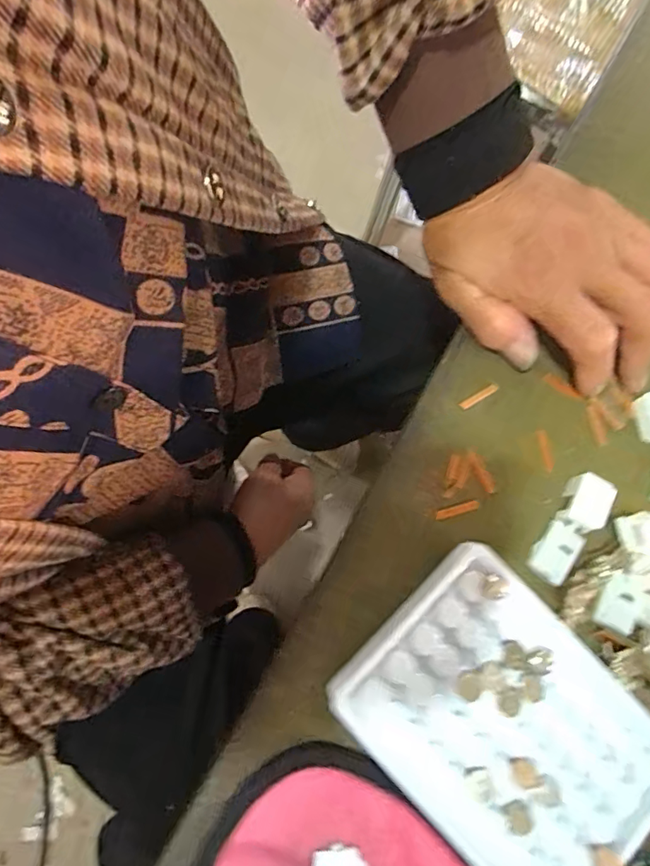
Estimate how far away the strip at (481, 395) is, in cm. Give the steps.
Opposite edges: (460, 408), (497, 384)
Physical span: about 2.3 cm
Span in the image = sqrt((497 - 460)^2 + (408 - 384)^2) = 44 px
Focal length: about 500 px
Depth = focal length * physical span / span in the image = 500 * 2.3 / 44 = 26.1 cm
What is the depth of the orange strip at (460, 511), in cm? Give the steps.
Opposite edges: (435, 516), (479, 504)
Physical span: about 2.3 cm
Span in the image = sqrt((479 - 435)^2 + (516 - 504)^2) = 46 px
Depth = focal length * physical span / span in the image = 500 * 2.3 / 46 = 25.0 cm
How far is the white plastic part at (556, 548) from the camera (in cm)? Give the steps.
Opposite edges: (575, 525), (539, 577)
Physical span: about 3.1 cm
Span in the image = sqrt((575 - 539)^2 + (577 - 525)^2) = 63 px
Depth = focal length * physical span / span in the image = 500 * 3.1 / 63 = 24.6 cm
